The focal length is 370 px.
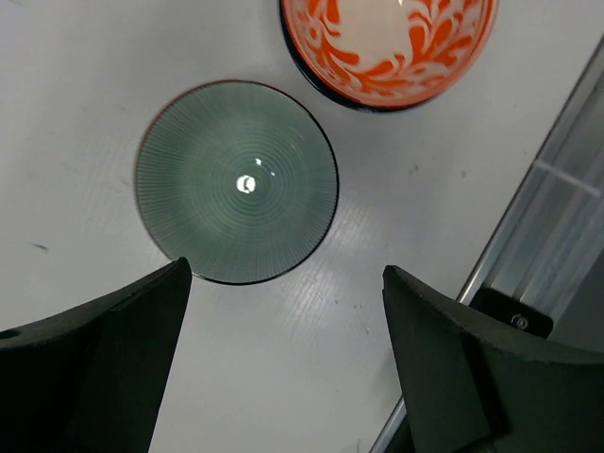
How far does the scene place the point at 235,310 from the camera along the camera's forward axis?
0.948 feet

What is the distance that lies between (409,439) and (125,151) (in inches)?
12.77

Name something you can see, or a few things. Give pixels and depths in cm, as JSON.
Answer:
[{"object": "green bowl", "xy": [236, 182], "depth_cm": 23.2}]

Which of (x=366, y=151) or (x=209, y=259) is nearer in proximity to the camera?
(x=209, y=259)

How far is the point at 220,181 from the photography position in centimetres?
23.0

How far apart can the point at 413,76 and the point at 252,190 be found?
12.1cm

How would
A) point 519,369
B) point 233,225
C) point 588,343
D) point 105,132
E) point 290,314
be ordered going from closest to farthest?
point 519,369
point 233,225
point 105,132
point 290,314
point 588,343

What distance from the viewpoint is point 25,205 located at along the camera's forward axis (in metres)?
0.263

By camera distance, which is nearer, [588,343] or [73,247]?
[73,247]

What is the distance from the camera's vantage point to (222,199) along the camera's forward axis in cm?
23.2

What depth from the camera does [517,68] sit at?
27.2 centimetres

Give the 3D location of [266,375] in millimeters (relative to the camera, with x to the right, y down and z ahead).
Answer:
(-28, 119, 301)

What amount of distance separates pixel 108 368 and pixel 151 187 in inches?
5.51

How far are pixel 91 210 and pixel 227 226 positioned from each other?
0.371 ft

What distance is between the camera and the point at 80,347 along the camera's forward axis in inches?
3.02

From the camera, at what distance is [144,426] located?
10.9 cm

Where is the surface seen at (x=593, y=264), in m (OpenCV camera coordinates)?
(0.243, 0.030, 0.303)

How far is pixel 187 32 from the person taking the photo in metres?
0.250
